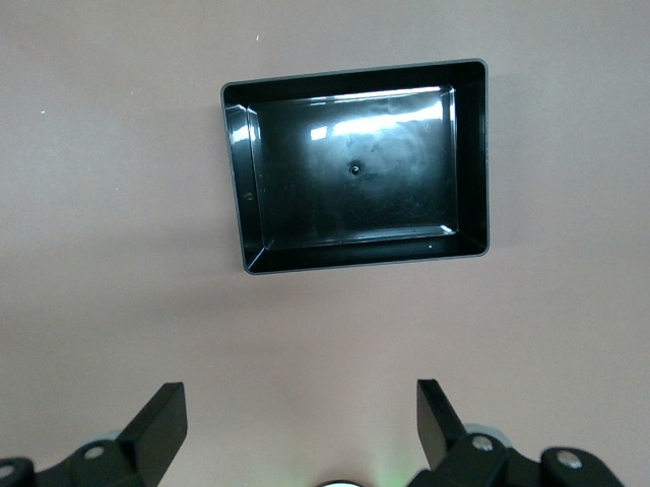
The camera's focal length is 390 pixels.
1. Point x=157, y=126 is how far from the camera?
58.1 centimeters
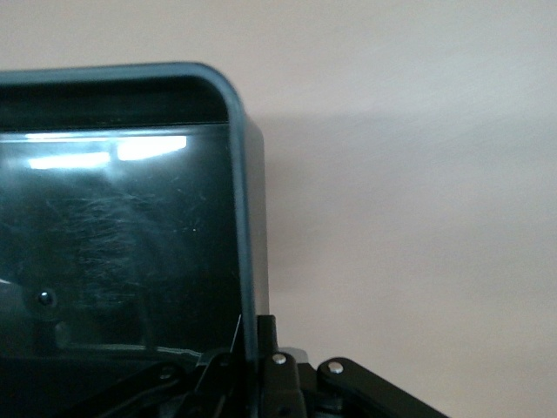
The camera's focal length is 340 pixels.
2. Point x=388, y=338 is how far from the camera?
29.6 centimeters
